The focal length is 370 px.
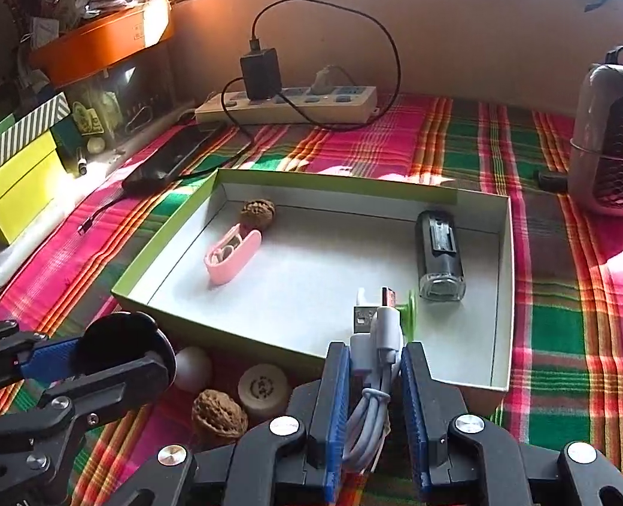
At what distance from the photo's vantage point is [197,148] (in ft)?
1.379

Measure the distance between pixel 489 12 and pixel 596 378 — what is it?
44.3 centimetres

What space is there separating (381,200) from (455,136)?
0.578 ft

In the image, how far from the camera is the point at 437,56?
0.436 metres

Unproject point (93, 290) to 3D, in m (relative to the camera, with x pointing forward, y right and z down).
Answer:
(0.284, -0.195, 0.031)

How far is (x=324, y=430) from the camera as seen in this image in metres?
0.076

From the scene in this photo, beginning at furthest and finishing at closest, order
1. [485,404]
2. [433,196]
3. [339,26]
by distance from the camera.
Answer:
1. [339,26]
2. [433,196]
3. [485,404]

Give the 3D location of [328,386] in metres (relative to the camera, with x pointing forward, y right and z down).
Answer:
(0.094, 0.004, 0.036)

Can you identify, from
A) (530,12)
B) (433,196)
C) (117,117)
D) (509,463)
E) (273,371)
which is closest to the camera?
(509,463)

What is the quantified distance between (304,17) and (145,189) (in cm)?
33.5

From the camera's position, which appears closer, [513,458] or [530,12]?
[513,458]

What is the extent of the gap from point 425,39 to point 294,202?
32.3 cm

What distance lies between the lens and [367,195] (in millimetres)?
270

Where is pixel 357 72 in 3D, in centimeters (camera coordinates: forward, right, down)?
(49.7, 6.0, -26.7)

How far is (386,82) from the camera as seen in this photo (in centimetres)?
49.0

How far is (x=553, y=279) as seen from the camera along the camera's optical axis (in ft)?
0.688

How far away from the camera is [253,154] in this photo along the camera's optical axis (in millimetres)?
403

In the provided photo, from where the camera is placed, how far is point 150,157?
0.432 metres

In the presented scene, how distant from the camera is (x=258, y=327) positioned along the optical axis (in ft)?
0.739

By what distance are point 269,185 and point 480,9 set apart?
0.362m

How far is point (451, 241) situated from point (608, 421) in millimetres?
148

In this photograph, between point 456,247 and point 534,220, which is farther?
point 534,220

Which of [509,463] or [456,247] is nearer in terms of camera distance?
[509,463]
